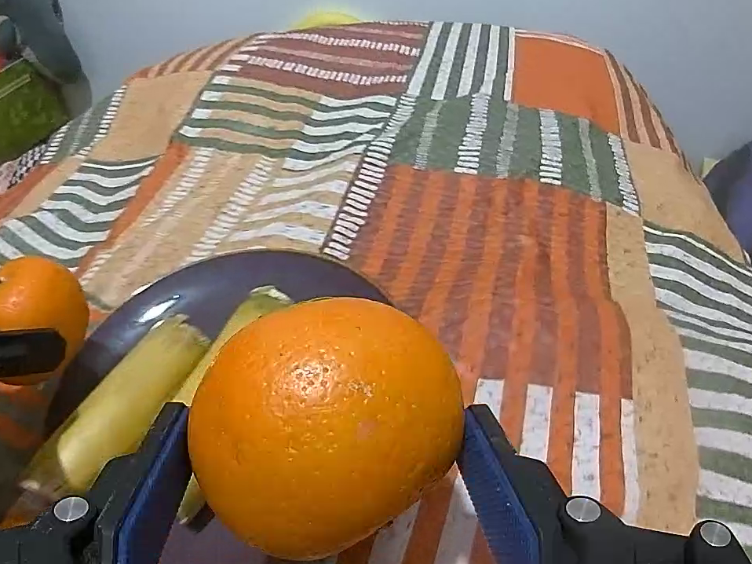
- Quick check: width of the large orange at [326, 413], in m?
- 0.062 m
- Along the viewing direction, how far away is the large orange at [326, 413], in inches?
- 3.7 in
